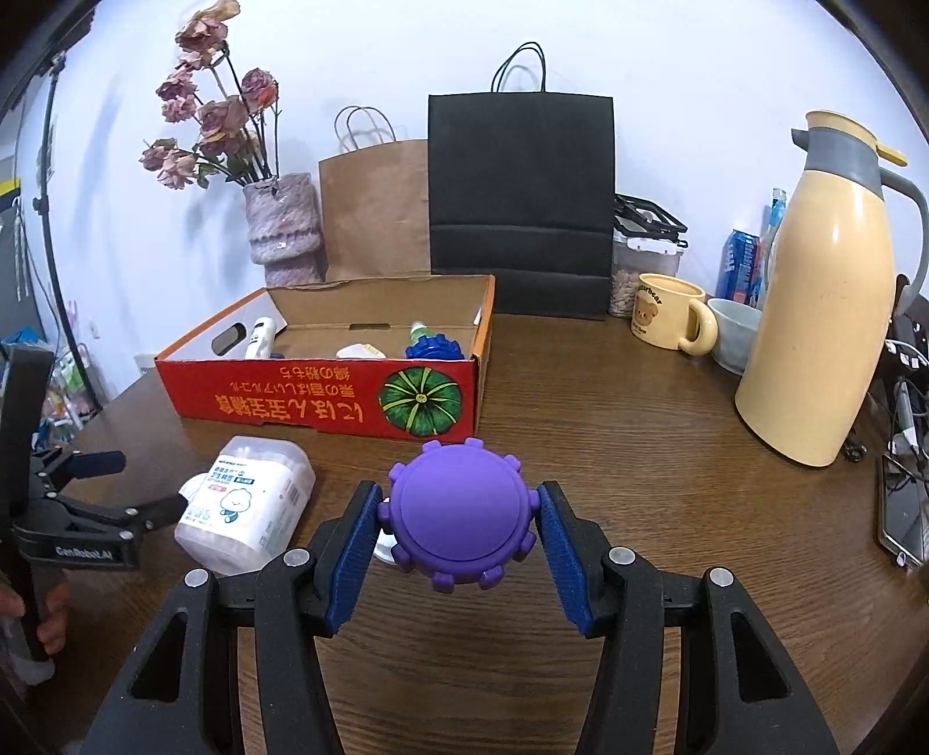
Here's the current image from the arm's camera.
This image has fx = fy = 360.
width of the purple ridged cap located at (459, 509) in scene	0.050 metres
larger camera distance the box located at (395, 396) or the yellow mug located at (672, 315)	the yellow mug
